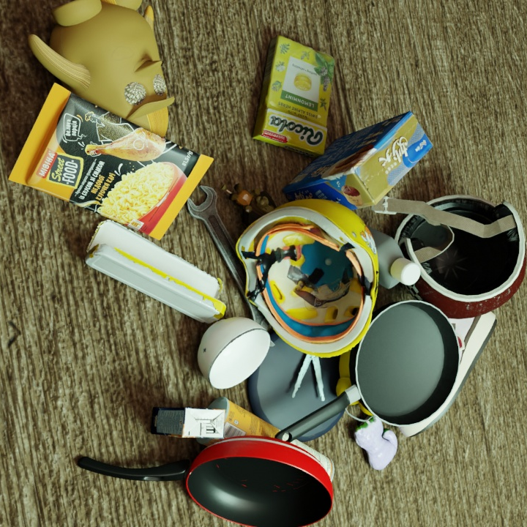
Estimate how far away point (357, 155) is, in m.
1.038
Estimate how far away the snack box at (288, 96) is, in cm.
111.6
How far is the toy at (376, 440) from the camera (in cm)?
116.9
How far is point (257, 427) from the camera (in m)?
0.995
